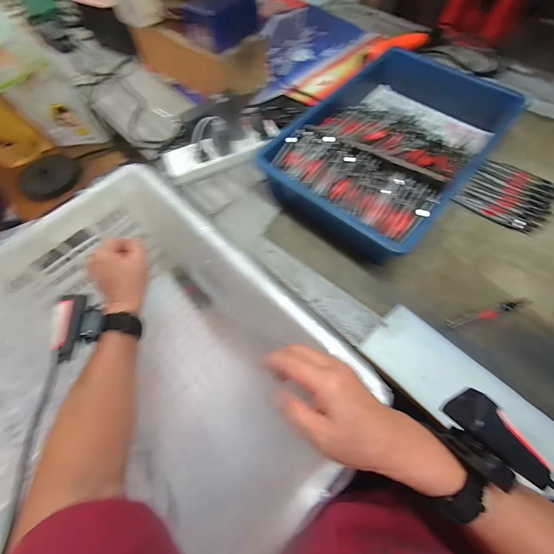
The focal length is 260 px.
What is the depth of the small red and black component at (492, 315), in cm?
36.9
